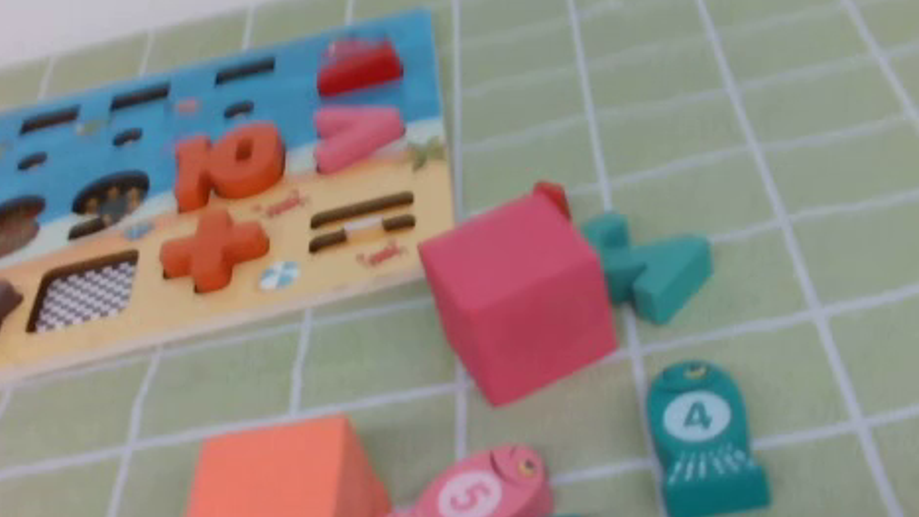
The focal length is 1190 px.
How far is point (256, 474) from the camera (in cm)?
26.6
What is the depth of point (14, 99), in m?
0.544
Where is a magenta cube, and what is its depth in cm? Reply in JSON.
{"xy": [514, 276], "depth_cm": 29.7}
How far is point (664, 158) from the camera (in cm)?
38.6
